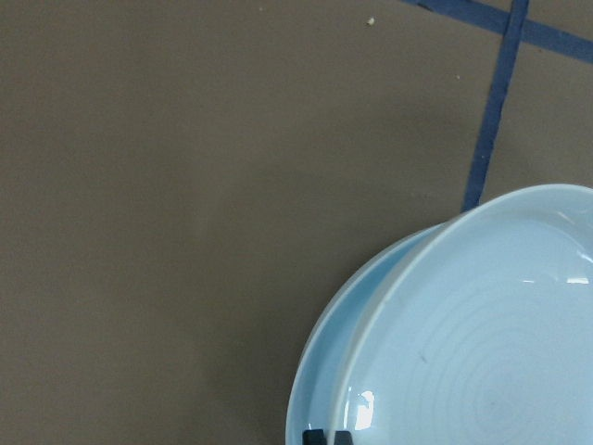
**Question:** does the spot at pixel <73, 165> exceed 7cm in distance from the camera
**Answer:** yes

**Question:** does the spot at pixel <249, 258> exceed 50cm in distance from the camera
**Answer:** no

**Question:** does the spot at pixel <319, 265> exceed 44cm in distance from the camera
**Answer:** no

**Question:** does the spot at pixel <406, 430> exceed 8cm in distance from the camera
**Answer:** yes

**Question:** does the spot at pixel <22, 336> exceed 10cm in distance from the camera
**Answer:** yes

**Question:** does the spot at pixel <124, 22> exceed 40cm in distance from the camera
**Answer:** no

